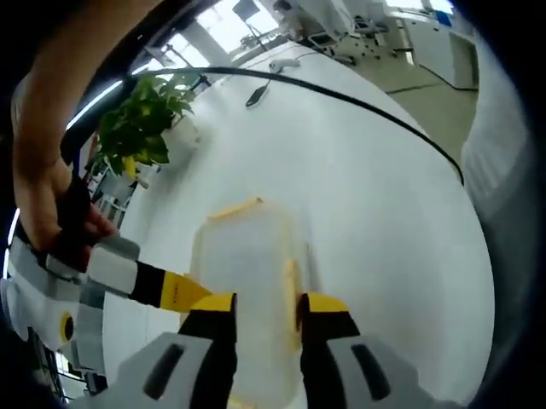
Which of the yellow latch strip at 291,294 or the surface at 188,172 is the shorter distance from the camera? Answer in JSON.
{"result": "yellow latch strip at 291,294"}
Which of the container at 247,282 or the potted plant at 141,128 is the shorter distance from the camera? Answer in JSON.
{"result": "container"}
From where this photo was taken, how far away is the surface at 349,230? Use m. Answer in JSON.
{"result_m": 0.177}
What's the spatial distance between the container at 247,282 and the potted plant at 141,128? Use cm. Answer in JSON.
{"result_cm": 44.5}
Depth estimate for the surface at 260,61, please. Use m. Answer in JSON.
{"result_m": 0.839}
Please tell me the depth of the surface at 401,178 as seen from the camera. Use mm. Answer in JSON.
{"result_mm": 166}
